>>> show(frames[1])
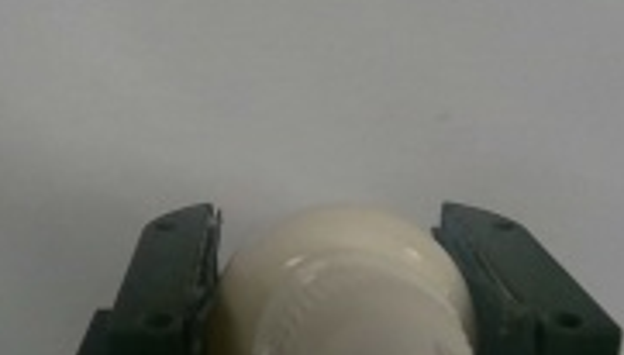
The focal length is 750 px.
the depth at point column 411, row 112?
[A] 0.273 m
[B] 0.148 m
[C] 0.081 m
B
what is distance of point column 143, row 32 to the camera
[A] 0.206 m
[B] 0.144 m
B
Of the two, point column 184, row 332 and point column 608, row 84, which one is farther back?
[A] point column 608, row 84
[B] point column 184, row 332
A
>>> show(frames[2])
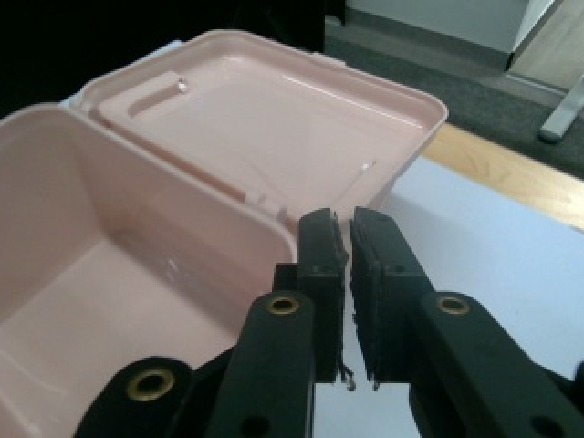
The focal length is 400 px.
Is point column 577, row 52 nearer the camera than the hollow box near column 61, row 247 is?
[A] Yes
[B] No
B
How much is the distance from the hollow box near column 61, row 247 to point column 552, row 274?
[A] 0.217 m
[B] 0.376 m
B
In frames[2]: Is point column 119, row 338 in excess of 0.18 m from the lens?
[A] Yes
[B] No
A
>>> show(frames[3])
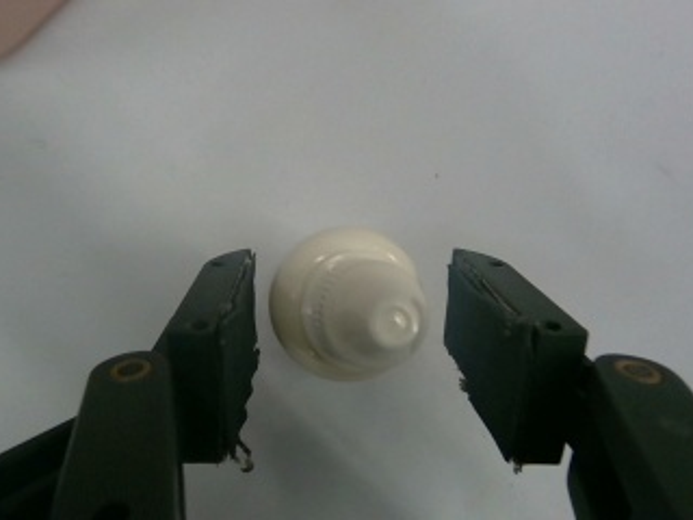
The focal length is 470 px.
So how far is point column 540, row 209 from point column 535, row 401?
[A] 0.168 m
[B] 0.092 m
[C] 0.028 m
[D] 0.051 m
B
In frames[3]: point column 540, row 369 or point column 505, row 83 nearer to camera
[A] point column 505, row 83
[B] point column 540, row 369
B
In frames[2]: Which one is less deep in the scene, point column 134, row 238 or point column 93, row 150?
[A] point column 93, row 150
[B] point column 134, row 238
A
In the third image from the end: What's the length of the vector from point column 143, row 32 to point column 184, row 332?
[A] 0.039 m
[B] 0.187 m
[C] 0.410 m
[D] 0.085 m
D
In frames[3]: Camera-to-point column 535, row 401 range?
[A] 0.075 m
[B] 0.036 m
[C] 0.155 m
A
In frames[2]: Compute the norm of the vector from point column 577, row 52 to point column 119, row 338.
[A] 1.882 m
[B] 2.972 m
A
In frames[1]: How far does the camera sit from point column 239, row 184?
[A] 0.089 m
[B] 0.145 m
B
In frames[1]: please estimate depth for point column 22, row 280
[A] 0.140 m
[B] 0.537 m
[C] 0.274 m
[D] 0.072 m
A
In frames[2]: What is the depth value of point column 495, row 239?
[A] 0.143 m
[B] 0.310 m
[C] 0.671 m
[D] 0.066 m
B
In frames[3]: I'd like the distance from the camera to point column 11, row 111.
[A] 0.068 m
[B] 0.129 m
B
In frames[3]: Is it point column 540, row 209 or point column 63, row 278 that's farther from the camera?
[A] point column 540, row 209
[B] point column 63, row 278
A
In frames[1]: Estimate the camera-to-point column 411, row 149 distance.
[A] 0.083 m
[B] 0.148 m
B
